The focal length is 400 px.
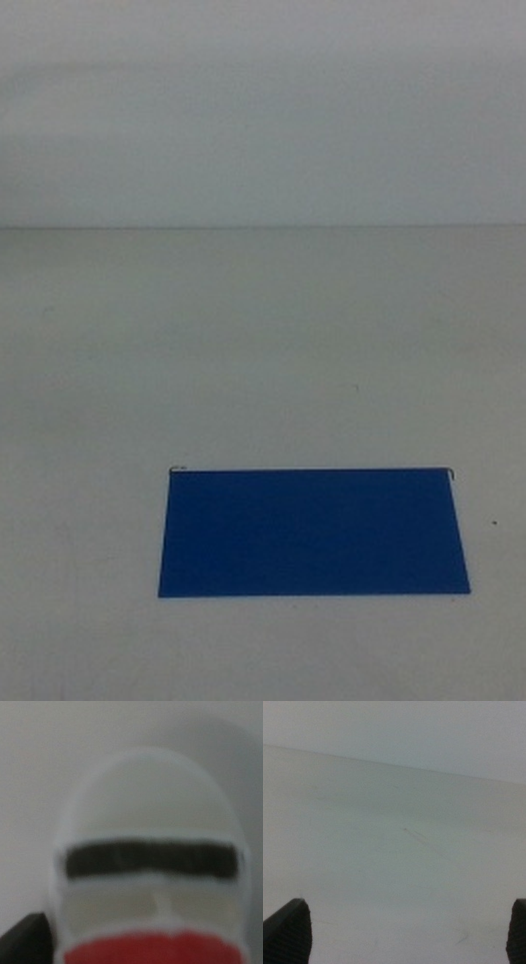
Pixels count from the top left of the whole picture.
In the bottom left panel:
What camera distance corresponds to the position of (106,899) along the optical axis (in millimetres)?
98

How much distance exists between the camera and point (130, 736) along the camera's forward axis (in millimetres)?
132

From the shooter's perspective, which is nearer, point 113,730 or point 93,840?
point 93,840

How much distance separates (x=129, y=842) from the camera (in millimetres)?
99

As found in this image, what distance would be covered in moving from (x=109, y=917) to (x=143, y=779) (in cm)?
3.9

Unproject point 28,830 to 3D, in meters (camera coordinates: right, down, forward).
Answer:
(-0.034, -0.001, 0.134)

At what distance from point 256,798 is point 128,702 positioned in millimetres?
53

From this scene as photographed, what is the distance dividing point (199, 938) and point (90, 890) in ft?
0.095

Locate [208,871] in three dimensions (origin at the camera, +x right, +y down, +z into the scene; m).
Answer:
(0.019, 0.010, 0.098)

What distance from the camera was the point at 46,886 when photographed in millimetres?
130

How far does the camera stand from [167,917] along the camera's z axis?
0.093m

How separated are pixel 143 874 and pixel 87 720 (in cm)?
6.2

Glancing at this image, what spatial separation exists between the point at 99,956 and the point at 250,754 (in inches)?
3.22

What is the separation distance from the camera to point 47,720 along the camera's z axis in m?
0.134

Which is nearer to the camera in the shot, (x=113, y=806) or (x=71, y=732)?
(x=113, y=806)

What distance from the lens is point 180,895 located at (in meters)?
0.096

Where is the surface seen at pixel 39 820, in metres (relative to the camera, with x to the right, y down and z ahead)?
(-0.030, -0.004, 0.134)

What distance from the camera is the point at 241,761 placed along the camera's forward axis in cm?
13.1

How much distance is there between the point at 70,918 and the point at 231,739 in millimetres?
78

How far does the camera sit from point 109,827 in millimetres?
104

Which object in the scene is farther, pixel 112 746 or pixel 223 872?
pixel 112 746
